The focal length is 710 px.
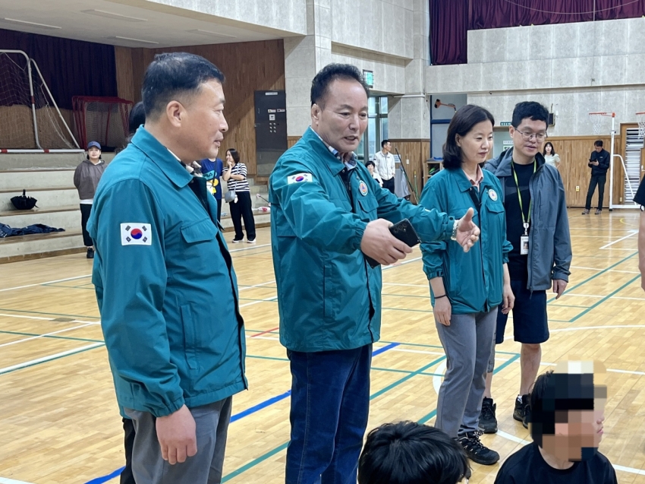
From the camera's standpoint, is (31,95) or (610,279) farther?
(31,95)

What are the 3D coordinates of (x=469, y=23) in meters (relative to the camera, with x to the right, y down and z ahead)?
(4.15, -6.16, 19.95)

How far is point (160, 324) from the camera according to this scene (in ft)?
5.64

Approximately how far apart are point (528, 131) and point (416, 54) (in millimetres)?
17637

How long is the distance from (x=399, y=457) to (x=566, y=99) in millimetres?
18765

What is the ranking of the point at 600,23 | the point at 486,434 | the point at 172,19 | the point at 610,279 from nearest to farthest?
the point at 486,434 < the point at 610,279 < the point at 172,19 < the point at 600,23

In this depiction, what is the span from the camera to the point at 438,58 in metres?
20.6

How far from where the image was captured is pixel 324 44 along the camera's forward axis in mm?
16016

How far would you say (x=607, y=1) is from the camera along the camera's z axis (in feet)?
59.9

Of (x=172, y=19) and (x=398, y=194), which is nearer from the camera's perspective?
(x=172, y=19)

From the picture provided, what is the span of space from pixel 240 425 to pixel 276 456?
1.70ft

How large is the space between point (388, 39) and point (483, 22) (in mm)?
2878

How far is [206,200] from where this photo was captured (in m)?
2.01

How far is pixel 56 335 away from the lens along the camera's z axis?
247 inches

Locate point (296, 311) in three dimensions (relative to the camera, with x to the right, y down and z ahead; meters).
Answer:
(-0.09, 0.24, 2.40)

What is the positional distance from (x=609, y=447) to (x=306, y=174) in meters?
2.33

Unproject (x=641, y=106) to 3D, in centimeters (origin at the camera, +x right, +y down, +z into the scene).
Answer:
(811, -343, 1792)

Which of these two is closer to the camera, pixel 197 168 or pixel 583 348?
pixel 197 168

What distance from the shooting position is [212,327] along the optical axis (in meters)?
1.87

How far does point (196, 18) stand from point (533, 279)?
37.5 ft

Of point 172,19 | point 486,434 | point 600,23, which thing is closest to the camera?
point 486,434

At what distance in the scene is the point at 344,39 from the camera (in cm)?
1684

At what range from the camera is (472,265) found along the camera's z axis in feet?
10.2
